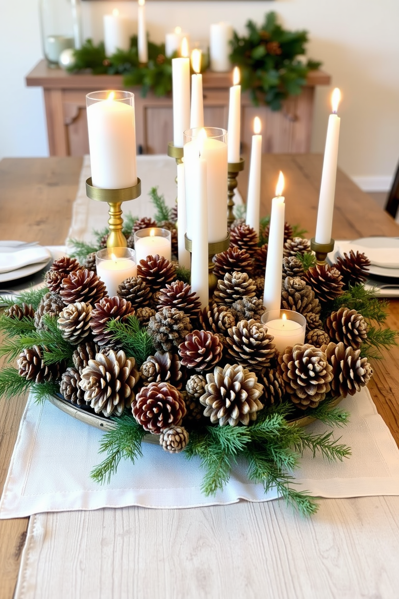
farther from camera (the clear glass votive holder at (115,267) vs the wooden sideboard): The wooden sideboard.
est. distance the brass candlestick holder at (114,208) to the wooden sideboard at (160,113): 2.0 m.
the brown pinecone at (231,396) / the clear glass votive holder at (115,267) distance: 0.3 m.
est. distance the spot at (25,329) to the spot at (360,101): 2.8 m.
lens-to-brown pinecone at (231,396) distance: 1.0 m.
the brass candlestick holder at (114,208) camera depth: 1.3 m.
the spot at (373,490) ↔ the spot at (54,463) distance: 0.4 m.
